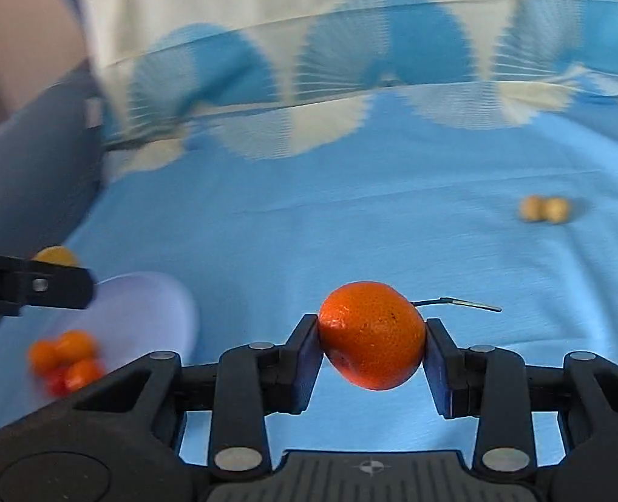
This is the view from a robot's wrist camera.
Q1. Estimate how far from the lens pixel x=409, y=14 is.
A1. 0.575 meters.

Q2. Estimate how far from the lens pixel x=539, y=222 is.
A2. 0.400 meters.

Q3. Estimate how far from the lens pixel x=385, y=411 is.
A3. 0.311 meters.

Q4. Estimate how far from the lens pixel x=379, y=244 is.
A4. 0.441 meters.

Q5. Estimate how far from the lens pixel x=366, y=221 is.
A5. 0.468 meters.

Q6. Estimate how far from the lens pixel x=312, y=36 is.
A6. 0.611 meters.

